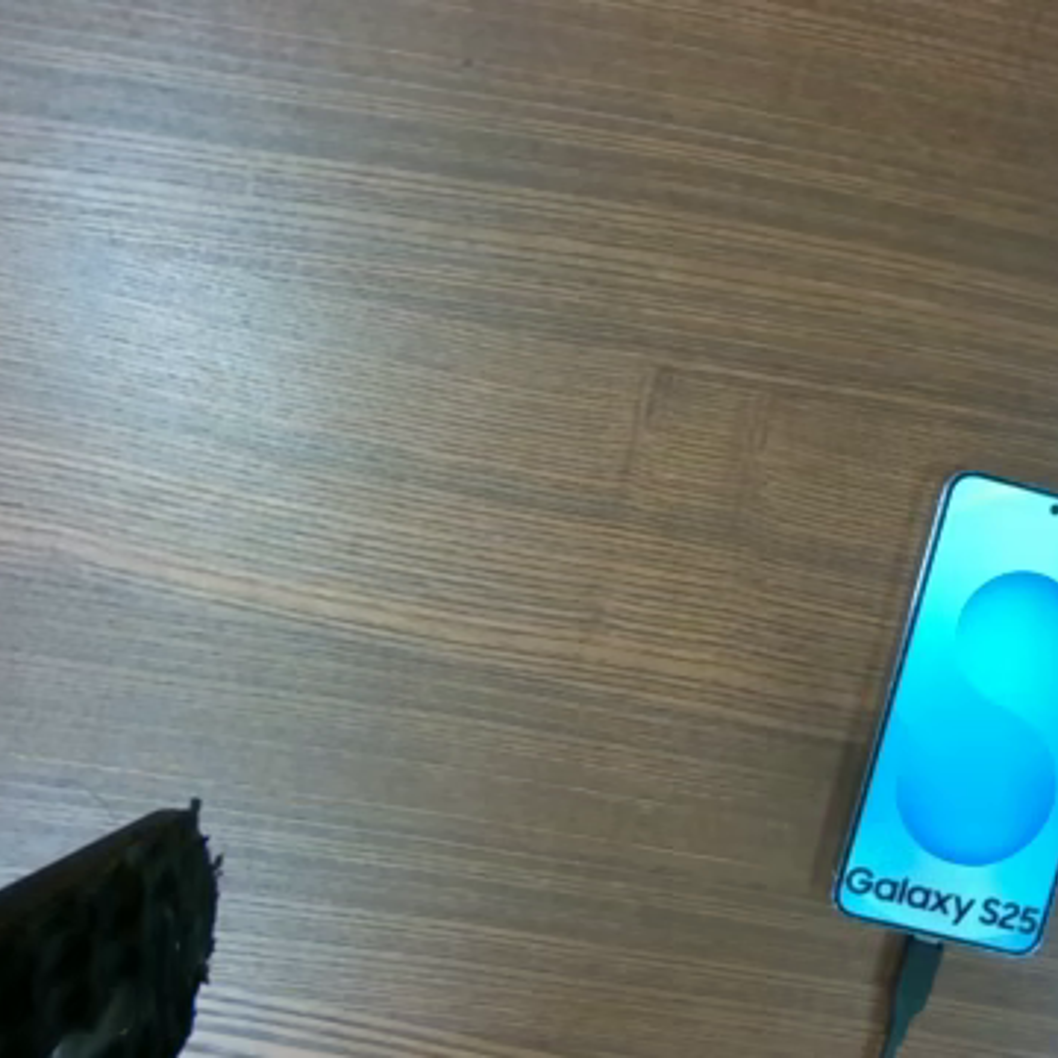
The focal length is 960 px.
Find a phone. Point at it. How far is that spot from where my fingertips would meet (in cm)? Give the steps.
Where the fingertips would meet: at (664, 869), depth: about 9.5 cm
Phone: at (1041, 556), depth: about 29.7 cm
Ahead = object depth - fingertip depth = 29.7 - 9.5 = 20.2 cm
Right of the fingertips: about 11.5 cm
Down from the fingertips: about -2.6 cm
Straight-line distance = sqrt(ahead^2 + right^2 + down^2) = sqrt(20.2^2 + 11.5^2 + (-2.6)^2) = 23.4 cm
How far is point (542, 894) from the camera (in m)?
0.304
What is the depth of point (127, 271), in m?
0.286
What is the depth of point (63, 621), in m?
0.291
